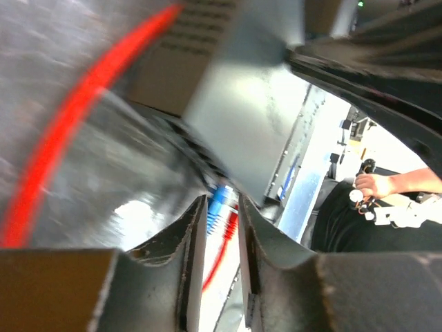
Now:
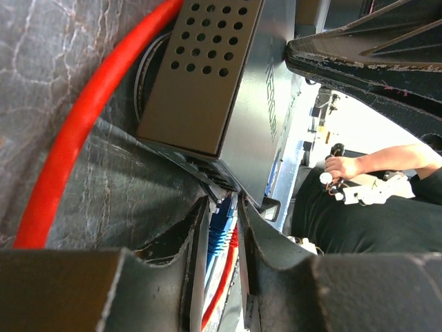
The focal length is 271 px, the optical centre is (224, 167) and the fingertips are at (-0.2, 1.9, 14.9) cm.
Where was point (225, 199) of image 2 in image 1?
[219, 187]
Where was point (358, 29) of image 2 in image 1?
[360, 37]
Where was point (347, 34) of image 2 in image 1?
[349, 42]
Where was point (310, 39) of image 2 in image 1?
[313, 44]
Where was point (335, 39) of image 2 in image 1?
[338, 46]
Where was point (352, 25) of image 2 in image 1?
[354, 34]
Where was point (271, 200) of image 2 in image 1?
[272, 200]
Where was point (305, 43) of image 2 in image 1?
[307, 47]
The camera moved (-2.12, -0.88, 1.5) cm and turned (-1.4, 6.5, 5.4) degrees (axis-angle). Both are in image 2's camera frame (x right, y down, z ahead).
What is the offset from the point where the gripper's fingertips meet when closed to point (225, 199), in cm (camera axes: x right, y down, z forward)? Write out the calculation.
In image 1: (219, 187)
Lens distortion: small
Corrected for the turn = (219, 187) rotated by (1.4, -6.5, -5.4) degrees = (190, 182)
Parallax in x = 190 - 225 = -35 px
Pixels from centre = 190 - 224 = -34 px
Depth = (focal length × move right - pixels from centre × move ahead) / parallax = (271 × (-2.12) - (-34) × 1.5) / (-35) = (-574.52 - (-51)) / (-35) = -523.52 / (-35) = 15.0 cm
Right of the camera = (x - centre x) × depth / focal length = (225 - 224) × 15.0 / 271 = 0.1 cm
Down from the camera = (y - centre y) × depth / focal length = (199 - 167) × 15.0 / 271 = 1.8 cm
From the fingertips = (right, down, depth) - fingertips = (0.1, 1.8, 15.0) - (-0.2, 1.9, 14.9) = (0.3, -0.1, 0.1) cm
Would closing now pinch that exact spot? yes
